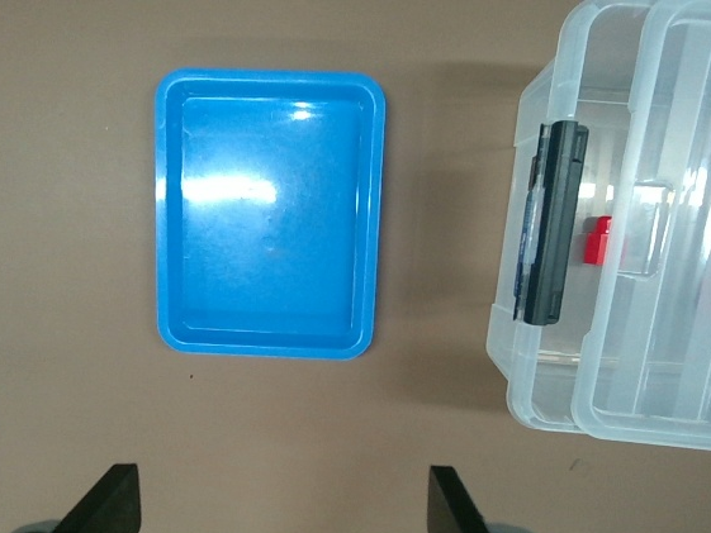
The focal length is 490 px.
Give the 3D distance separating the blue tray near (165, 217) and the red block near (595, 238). 51.3 cm
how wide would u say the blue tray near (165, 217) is 26.5 cm
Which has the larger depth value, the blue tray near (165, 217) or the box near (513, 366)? the blue tray
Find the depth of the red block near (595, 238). 58.1 cm
